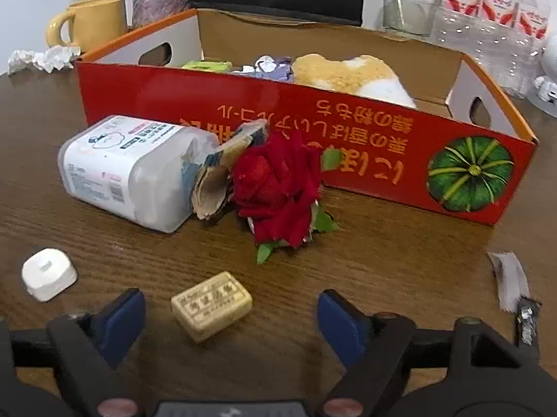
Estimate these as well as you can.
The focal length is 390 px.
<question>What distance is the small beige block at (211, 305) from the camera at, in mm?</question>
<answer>Depth: 169mm.</answer>
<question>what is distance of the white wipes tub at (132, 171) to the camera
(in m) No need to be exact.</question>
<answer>It's about 0.20m away.</answer>
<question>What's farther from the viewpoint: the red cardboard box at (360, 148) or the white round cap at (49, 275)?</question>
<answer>The red cardboard box is the more distant one.</answer>
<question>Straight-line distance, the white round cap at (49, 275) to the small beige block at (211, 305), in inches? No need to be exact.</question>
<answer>Roughly 3in in a straight line.</answer>
